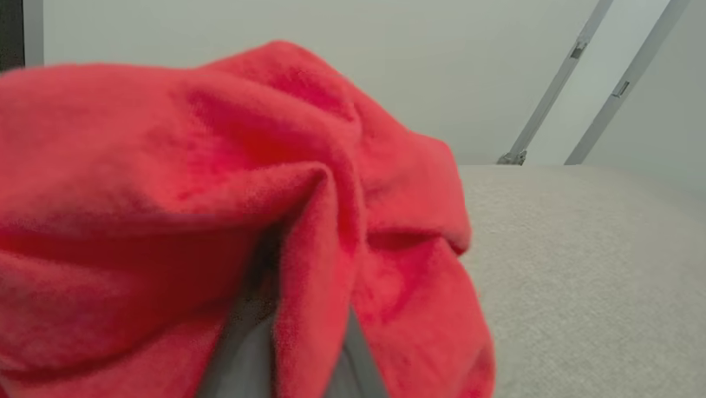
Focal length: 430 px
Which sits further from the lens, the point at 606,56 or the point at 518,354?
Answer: The point at 606,56.
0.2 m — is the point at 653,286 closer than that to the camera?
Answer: No.
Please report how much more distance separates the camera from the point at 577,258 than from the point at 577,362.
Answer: 0.117 m.
